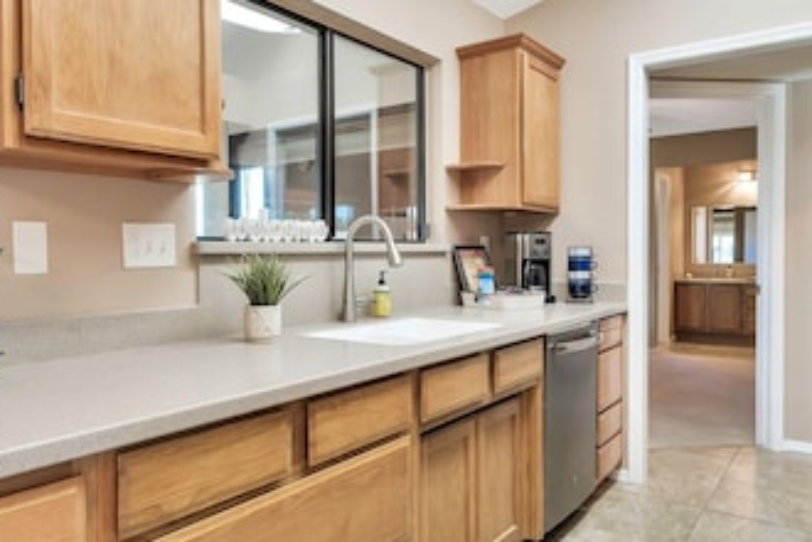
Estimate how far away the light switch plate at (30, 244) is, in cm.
145.2
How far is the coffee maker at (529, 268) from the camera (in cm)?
321.1
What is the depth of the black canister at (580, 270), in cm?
306.6
